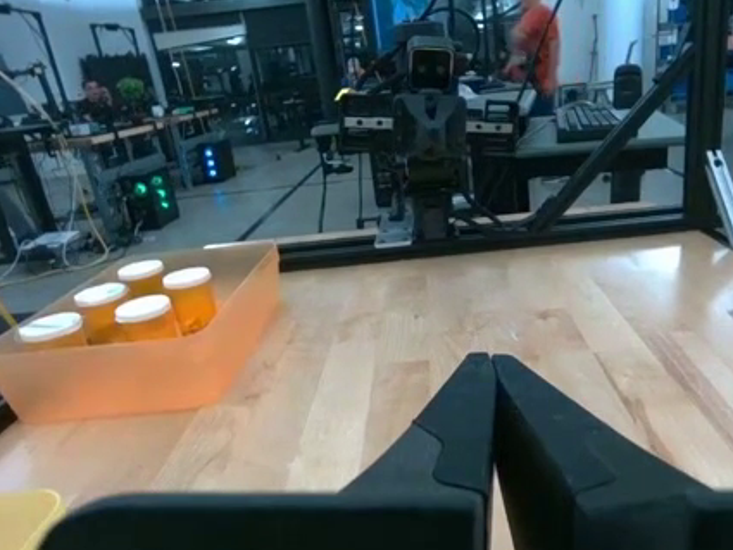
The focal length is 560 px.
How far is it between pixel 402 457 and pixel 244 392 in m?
0.443

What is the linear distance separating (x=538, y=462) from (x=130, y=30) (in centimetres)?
549.2

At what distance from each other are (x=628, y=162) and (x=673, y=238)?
395 millimetres

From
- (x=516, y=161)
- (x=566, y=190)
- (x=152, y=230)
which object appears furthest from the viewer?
(x=152, y=230)

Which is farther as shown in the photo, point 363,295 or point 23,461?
point 363,295

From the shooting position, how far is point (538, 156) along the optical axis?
1074 mm

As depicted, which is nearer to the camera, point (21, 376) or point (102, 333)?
point (21, 376)

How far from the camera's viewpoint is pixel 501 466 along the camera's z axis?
0.290ft

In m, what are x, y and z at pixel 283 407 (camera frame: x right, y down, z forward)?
(-0.064, 0.105, 0.454)

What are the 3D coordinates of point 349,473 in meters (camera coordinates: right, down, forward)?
(-0.010, 0.128, 0.363)

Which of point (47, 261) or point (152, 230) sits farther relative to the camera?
point (152, 230)

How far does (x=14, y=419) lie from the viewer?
50.2 cm

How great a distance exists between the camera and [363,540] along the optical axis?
0.118 feet

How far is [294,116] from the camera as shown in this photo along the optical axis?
5.004 m

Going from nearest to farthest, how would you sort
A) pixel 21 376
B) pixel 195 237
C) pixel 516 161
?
pixel 21 376
pixel 516 161
pixel 195 237

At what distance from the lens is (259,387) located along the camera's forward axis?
491 mm

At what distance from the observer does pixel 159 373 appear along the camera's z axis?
46.0cm

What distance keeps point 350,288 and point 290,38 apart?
463.9 cm

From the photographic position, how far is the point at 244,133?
507.1cm

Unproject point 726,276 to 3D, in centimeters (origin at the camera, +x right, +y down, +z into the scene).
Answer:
(38.4, 0.1, 54.8)

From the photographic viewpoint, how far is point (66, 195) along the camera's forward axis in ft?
13.521

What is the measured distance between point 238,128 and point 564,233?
15.417ft

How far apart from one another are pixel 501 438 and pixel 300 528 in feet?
0.186
